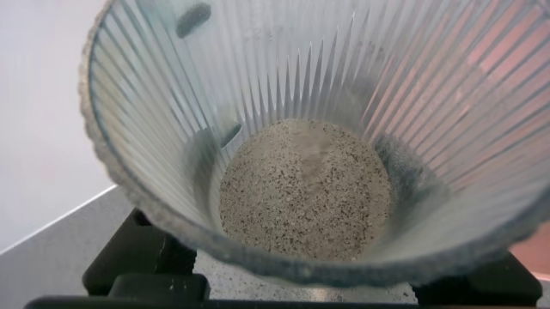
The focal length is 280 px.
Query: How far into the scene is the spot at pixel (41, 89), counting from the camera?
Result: approx. 280 millimeters
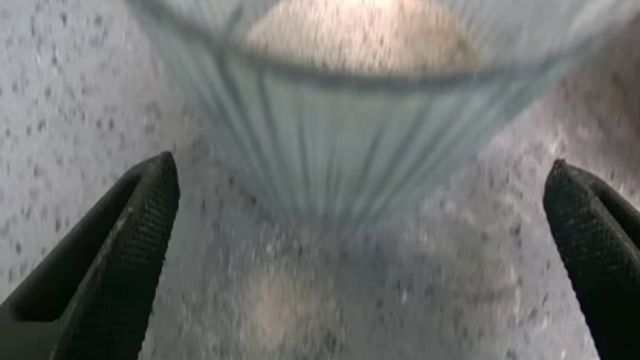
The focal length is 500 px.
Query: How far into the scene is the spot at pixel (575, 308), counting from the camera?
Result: approx. 149 millimeters
